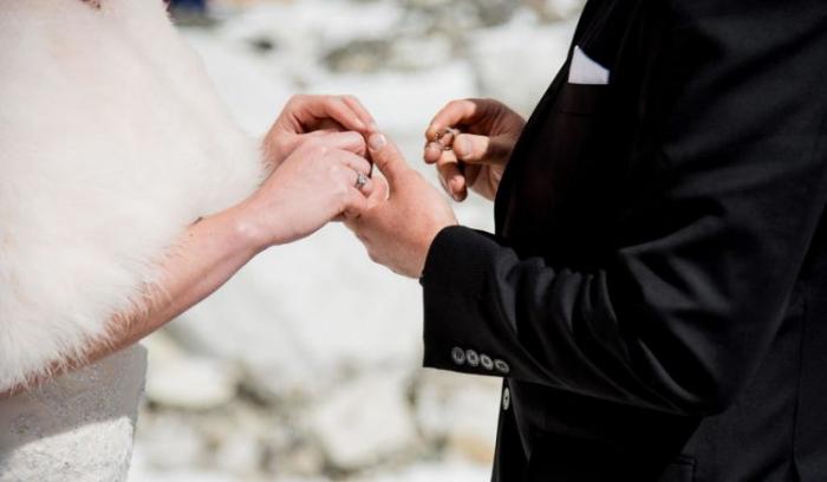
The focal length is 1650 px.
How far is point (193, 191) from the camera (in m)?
1.711
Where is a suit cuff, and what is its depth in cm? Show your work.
Location: (463, 305)
Opposite edges: (456, 226), (469, 372)
Size in pixels = √((469 − 456)² + (372 − 226)²) = 147 px
Real size ≈ 14.3 cm
Depth = focal length × real size / size in pixels = 1650 × 14.3 / 147 = 160.5 cm
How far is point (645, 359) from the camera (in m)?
1.456
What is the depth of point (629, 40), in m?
1.499
